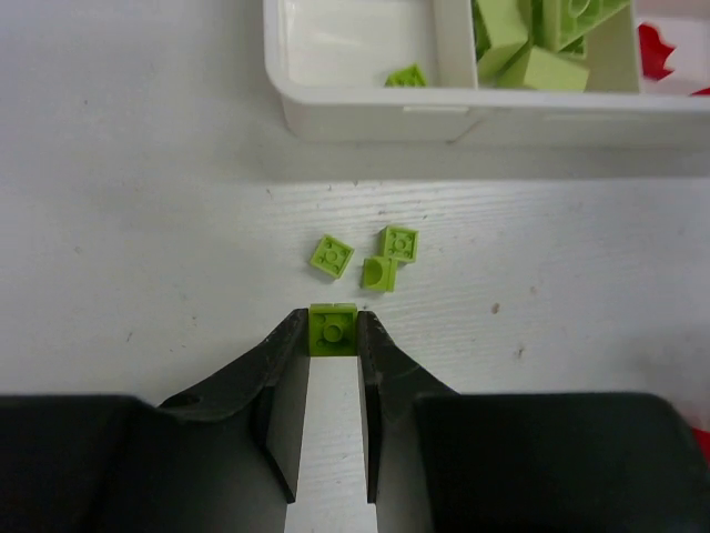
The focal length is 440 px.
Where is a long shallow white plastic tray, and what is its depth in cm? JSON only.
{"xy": [334, 50], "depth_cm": 21.8}
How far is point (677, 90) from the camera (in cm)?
25.8
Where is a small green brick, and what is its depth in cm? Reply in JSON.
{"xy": [331, 258], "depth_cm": 20.5}
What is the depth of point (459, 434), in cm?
3.2
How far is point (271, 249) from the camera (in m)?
0.209
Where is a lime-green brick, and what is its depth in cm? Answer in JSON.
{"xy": [331, 321], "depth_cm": 15.0}
